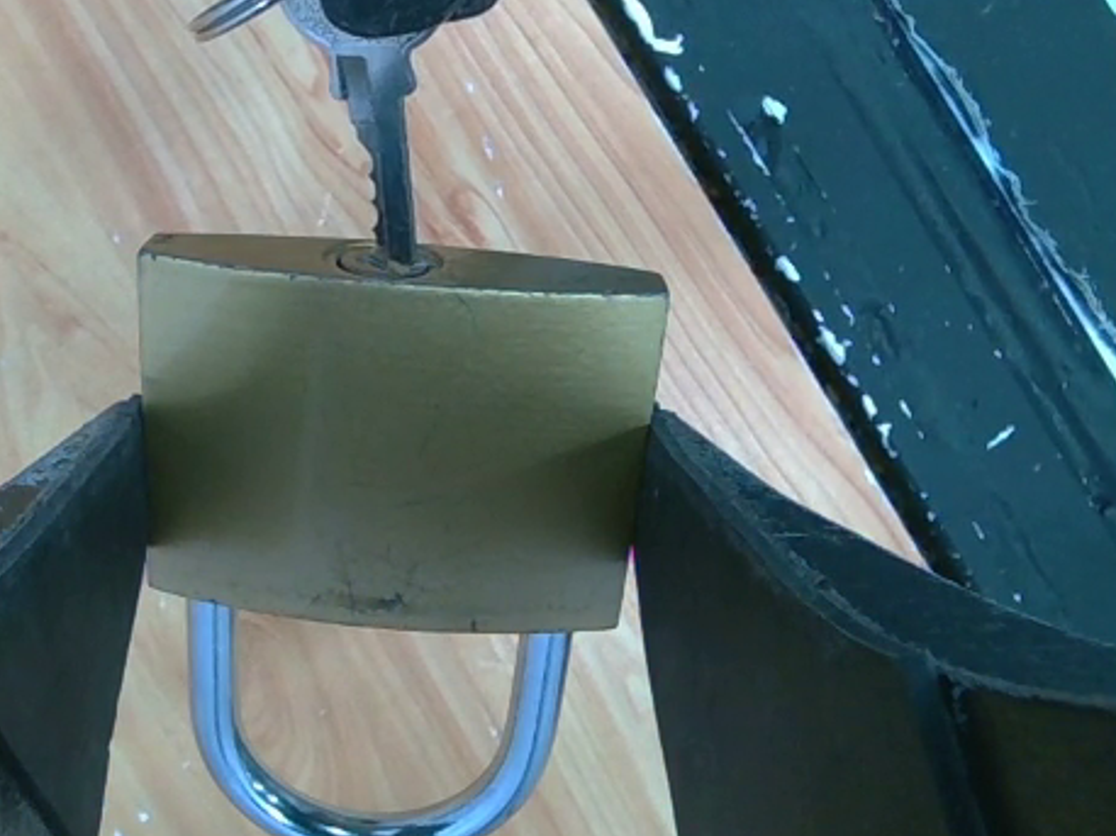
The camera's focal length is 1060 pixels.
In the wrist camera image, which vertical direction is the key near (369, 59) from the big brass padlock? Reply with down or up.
up
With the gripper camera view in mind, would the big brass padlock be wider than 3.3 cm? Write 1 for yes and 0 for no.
1
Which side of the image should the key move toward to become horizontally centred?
right
